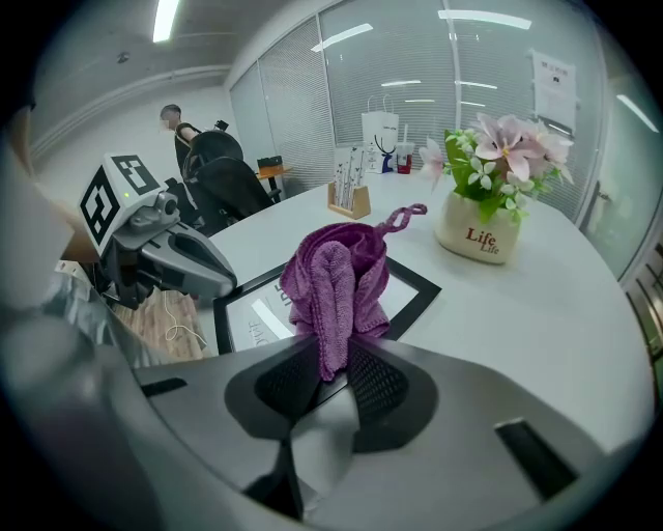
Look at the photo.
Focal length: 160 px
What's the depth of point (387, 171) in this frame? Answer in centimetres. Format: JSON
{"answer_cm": 70}
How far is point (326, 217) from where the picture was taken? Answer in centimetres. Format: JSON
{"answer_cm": 33}
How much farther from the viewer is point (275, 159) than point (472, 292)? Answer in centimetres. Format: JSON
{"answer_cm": 124}
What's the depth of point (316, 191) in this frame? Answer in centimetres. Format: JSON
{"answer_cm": 51}
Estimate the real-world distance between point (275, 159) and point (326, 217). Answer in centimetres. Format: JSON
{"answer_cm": 153}
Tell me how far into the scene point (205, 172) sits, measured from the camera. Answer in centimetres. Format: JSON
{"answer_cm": 40}
